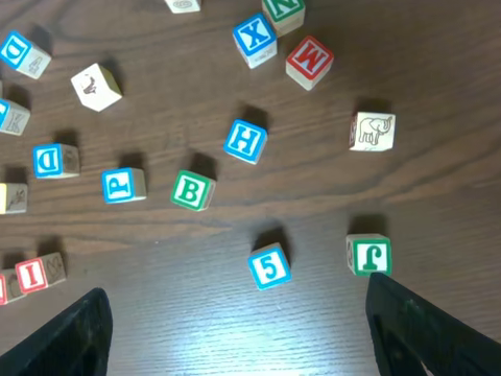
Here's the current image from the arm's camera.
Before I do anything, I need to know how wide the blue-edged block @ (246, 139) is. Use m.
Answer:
0.033m
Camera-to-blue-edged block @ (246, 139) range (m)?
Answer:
0.298m
